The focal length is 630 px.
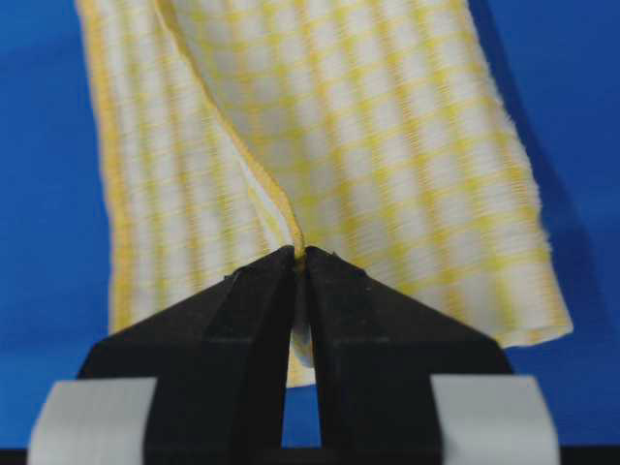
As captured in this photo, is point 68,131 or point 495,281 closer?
point 495,281

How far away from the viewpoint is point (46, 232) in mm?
250

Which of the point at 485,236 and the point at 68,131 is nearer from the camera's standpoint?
the point at 485,236

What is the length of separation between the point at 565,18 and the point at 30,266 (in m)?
0.222

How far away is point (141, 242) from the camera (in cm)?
23.7

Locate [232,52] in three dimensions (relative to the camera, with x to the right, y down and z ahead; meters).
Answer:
(-0.029, -0.073, 0.244)

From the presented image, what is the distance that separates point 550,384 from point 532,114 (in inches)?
3.59

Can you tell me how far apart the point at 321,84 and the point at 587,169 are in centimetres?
9.8

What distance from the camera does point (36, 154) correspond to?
0.857 feet

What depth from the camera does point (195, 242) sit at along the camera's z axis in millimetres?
231

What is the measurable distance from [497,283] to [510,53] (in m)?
0.088

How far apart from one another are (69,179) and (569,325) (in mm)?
193

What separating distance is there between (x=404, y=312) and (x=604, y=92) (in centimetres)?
15.8

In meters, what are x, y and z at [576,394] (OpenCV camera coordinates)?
(0.082, 0.047, 0.191)

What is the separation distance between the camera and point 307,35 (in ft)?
0.792

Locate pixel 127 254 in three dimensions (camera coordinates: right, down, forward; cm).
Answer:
(-6.7, 0.5, 23.7)

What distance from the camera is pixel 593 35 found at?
0.222 metres

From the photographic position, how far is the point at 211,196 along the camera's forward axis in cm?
23.2

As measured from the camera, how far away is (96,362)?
0.260 feet

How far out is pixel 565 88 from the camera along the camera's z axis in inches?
8.59
